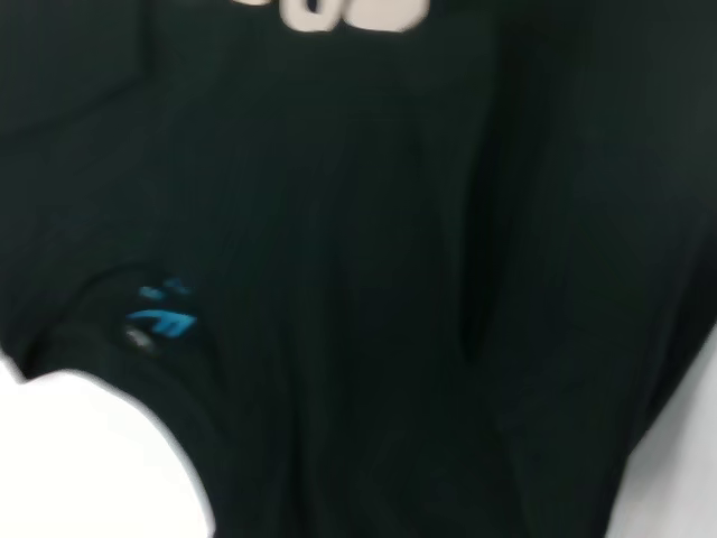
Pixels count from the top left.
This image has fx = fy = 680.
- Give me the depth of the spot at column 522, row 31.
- 235 millimetres
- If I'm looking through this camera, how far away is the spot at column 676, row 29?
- 209 millimetres
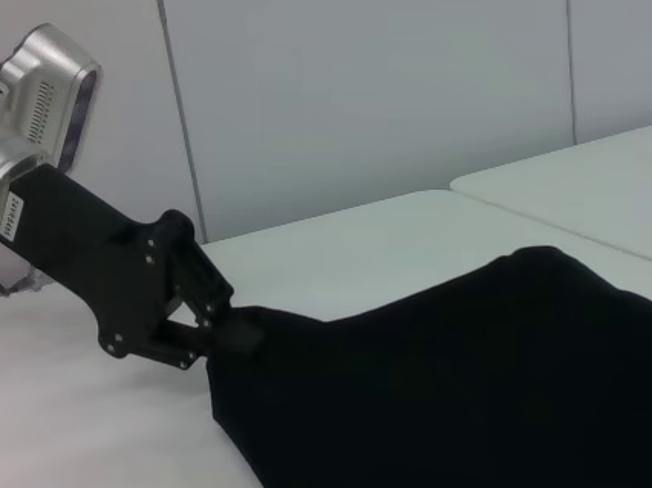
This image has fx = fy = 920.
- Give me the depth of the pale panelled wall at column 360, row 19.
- 837 millimetres
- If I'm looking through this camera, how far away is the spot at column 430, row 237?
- 710 millimetres
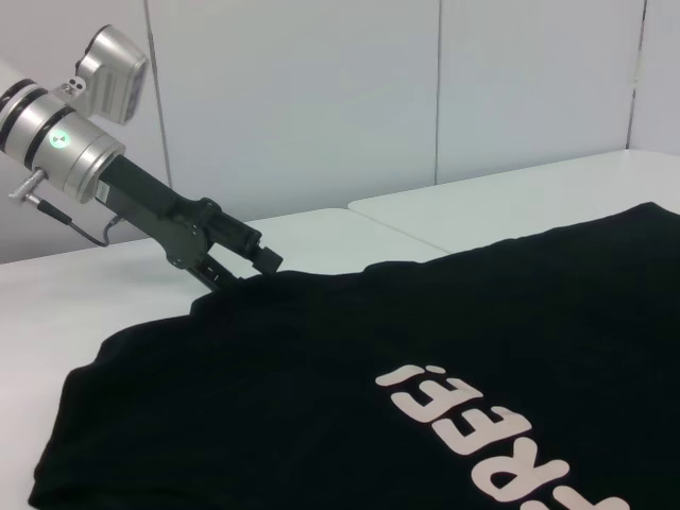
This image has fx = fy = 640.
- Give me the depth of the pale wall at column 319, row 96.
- 865 millimetres
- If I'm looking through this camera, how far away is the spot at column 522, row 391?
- 416 millimetres
